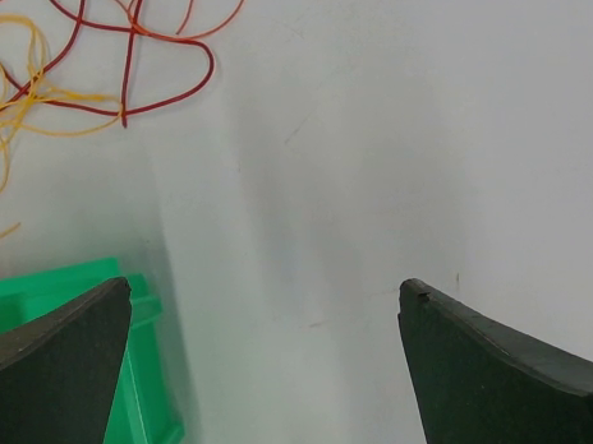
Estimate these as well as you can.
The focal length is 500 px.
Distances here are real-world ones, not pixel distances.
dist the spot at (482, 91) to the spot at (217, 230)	21.6 cm
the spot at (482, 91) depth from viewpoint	36.8 cm
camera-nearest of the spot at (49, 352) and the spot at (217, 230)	the spot at (49, 352)
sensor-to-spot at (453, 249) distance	35.7 cm
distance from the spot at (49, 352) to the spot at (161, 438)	23.8 cm
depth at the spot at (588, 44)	37.0 cm
